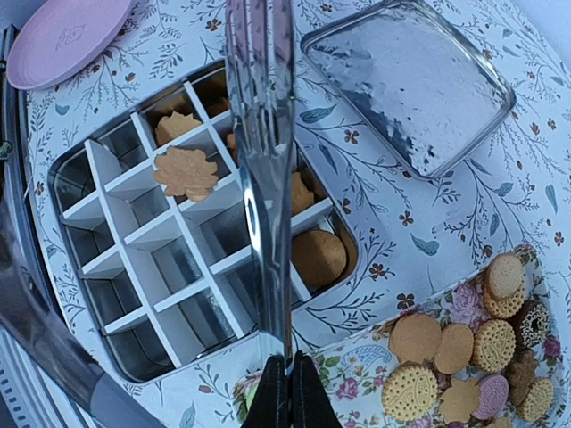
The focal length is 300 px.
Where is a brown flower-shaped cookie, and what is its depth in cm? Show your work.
Location: (185, 171)
Opposite edges: (154, 171), (217, 178)
Apparent span = sqrt((217 - 154)**2 + (178 - 171)**2) = 63 px
Actual span ~ 4.0 cm
Distance from the camera = focal length * actual span / apparent span = 300 * 4.0 / 63 = 19.0 cm
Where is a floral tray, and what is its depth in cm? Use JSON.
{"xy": [355, 365], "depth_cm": 21.0}
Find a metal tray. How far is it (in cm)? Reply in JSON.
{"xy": [413, 76], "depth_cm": 26.4}
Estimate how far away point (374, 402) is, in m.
0.202
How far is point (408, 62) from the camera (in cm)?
26.7
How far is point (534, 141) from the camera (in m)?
0.255
